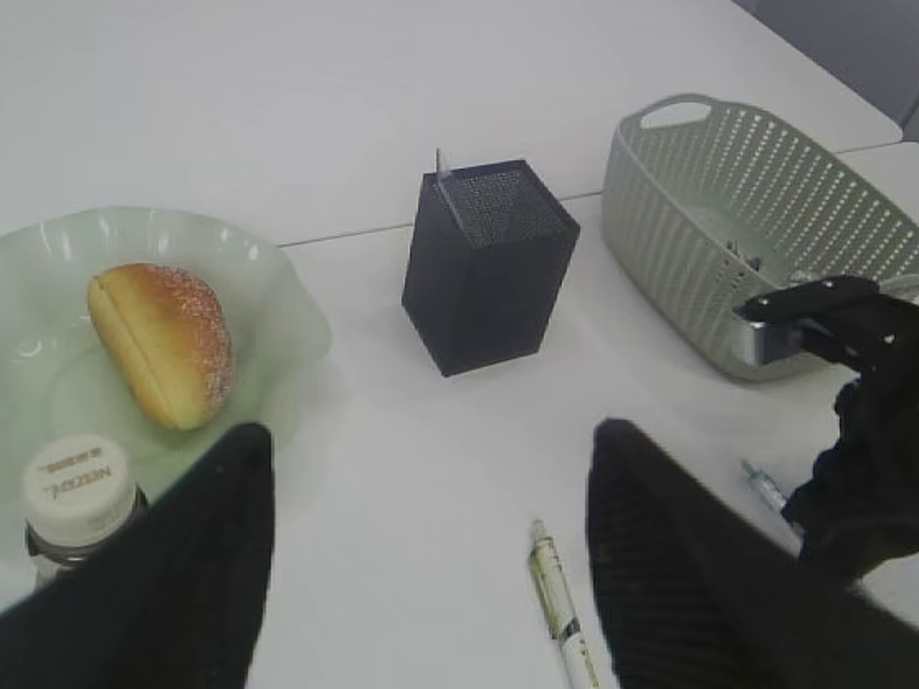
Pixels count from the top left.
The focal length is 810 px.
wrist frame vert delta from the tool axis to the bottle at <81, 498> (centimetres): down: 8
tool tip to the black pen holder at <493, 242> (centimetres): 33
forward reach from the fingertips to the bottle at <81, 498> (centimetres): 10
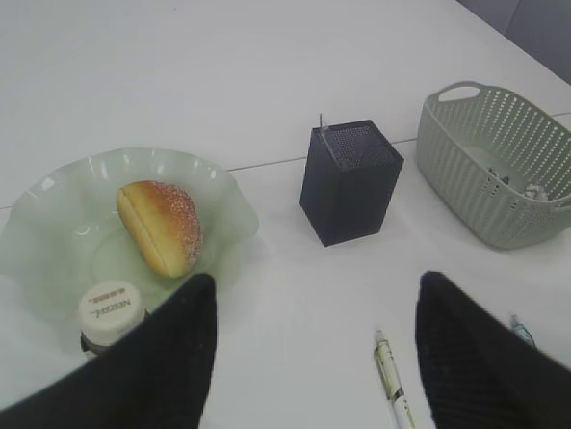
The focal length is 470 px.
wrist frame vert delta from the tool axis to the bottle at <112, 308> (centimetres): down: 8
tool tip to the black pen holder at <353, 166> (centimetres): 33
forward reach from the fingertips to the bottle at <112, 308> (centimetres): 11
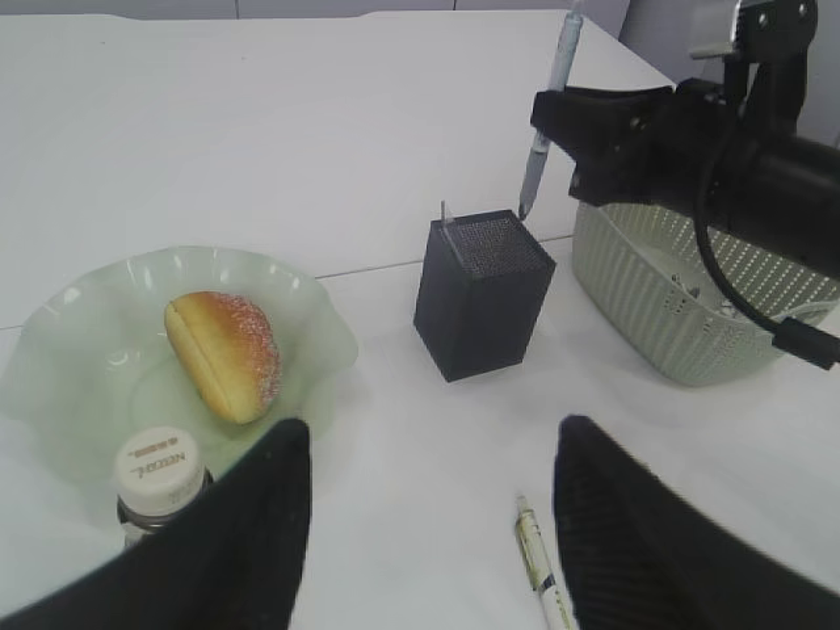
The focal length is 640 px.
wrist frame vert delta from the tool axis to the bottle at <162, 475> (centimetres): down: 8
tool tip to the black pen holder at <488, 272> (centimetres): 33
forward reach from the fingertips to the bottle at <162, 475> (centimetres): 10
